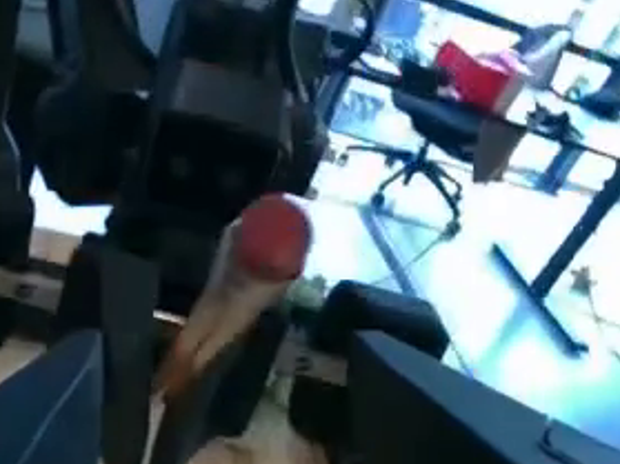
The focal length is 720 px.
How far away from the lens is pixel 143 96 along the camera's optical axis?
354 millimetres

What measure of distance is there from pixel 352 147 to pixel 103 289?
145.67 inches

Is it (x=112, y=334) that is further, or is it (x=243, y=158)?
(x=243, y=158)

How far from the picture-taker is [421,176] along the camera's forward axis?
13.037ft

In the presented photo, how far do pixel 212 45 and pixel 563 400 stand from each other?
2.70m

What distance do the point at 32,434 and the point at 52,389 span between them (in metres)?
0.01

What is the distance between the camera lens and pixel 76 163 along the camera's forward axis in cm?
36.0

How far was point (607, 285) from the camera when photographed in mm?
3852

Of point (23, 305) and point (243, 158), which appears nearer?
point (243, 158)

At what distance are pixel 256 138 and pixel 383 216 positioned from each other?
3.24 m

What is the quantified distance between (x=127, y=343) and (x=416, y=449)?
0.586 feet

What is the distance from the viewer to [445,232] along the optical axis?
12.037 feet

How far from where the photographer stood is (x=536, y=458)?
0.237ft

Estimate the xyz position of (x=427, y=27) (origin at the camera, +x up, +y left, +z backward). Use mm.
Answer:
(1116, -610, -4141)

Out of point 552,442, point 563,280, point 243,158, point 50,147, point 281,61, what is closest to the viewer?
point 552,442

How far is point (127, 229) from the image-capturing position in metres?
0.28

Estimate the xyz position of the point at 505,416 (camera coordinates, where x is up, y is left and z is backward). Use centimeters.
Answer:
(-1.9, -2.0, -8.1)

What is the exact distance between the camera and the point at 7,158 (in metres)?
0.52

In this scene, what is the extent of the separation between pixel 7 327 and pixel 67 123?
293mm

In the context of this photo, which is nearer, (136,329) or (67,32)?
(136,329)

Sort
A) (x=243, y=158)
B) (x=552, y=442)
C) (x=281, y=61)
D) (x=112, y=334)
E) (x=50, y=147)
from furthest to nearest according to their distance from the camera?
(x=50, y=147) → (x=281, y=61) → (x=243, y=158) → (x=112, y=334) → (x=552, y=442)

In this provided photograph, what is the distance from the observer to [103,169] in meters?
0.36

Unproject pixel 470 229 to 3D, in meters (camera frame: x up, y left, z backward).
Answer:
(0.010, -0.754, -3.771)
